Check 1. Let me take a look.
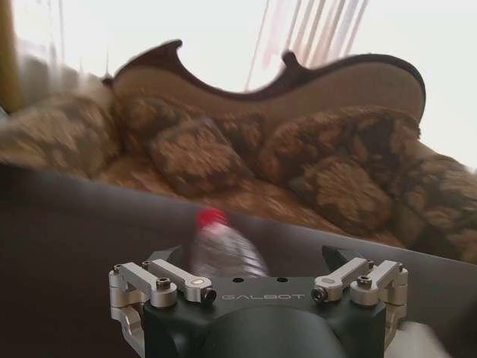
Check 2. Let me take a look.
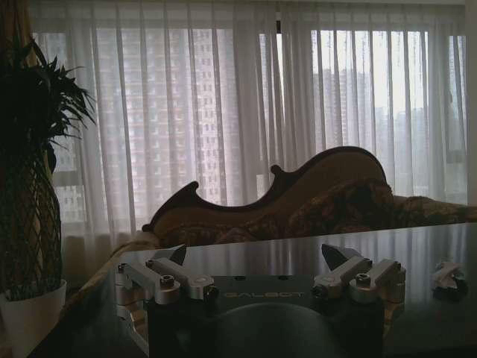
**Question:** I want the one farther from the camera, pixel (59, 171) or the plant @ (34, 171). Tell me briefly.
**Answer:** For pixel (59, 171) versus the plant @ (34, 171), the deeper object is pixel (59, 171).

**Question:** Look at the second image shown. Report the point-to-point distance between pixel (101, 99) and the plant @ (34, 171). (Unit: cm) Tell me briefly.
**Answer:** The segment joining pixel (101, 99) and the plant @ (34, 171) has a length of 92.1 centimeters.

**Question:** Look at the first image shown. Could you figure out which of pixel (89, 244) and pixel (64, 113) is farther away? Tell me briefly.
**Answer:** Of pixel (89, 244) and pixel (64, 113), the one sitting further away is pixel (64, 113).

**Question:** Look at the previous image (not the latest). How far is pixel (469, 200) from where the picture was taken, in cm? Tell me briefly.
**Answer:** Pixel (469, 200) sits 110.2 centimeters from the camera.

